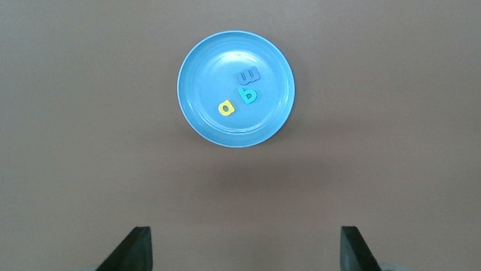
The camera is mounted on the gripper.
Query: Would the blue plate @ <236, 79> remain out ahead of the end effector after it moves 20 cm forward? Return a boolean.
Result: True
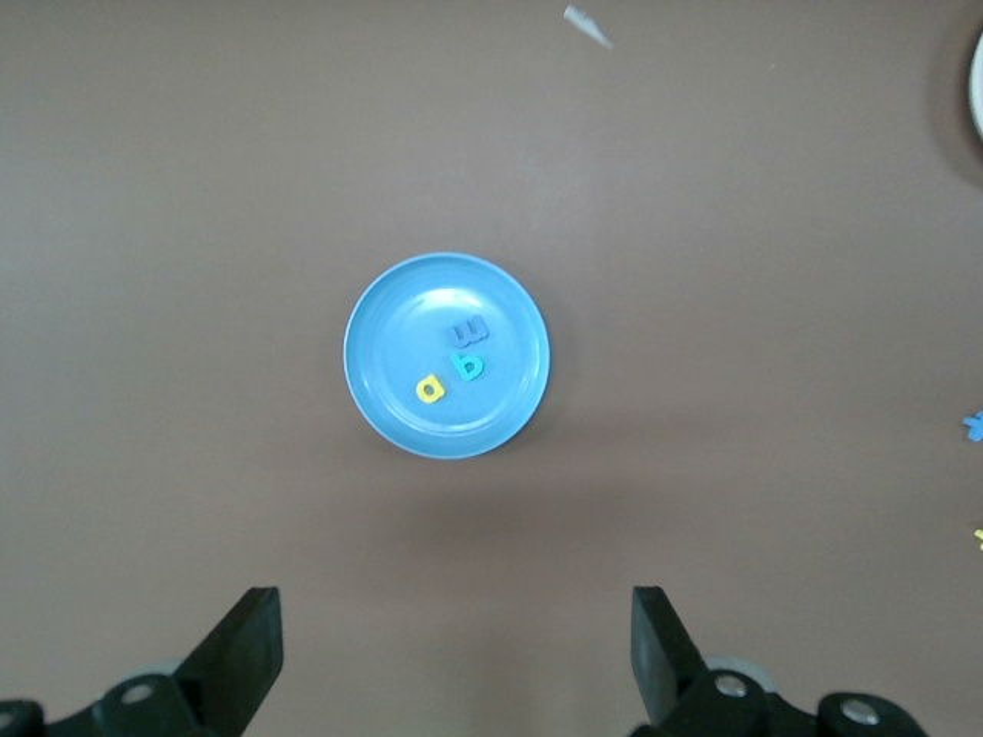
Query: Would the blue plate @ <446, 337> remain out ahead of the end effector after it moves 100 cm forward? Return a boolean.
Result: False
